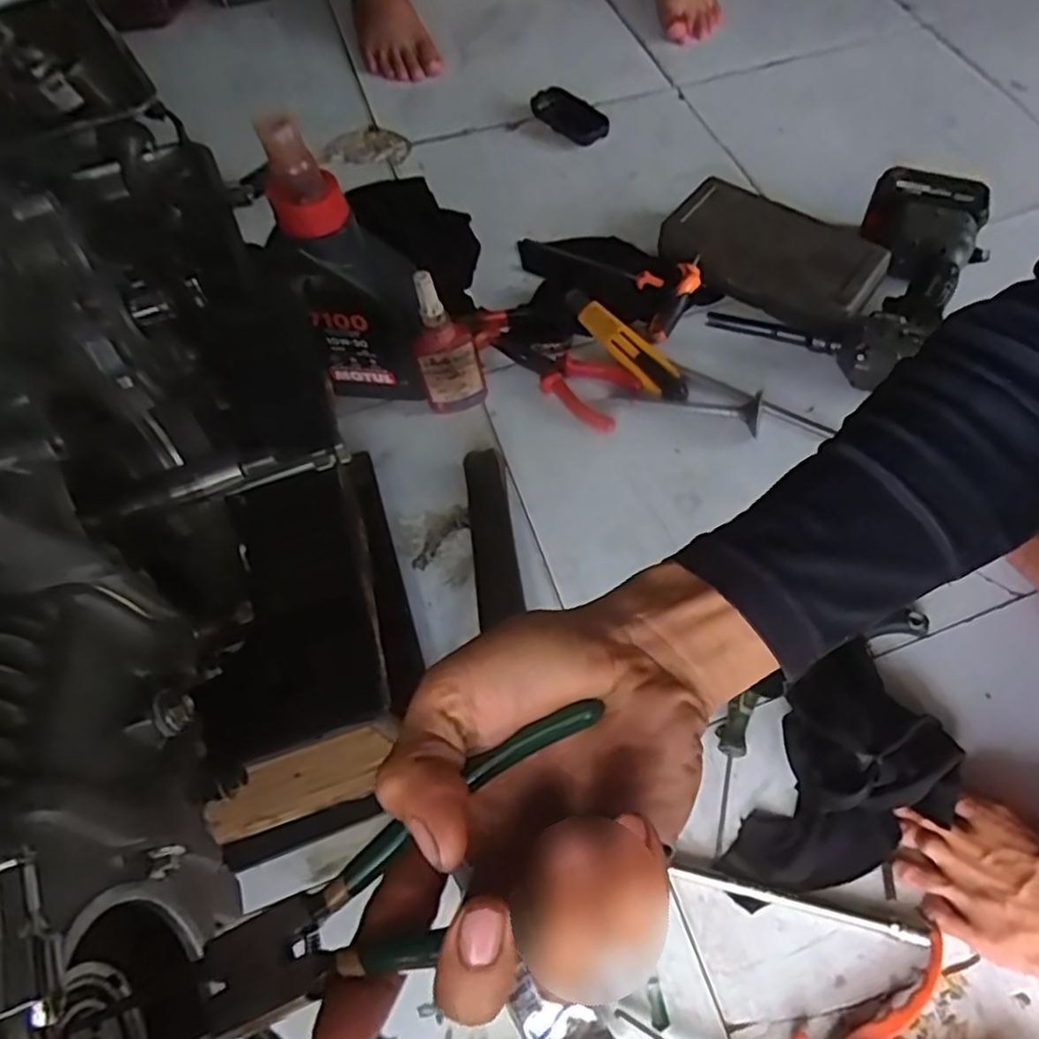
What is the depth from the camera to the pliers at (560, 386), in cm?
67.3
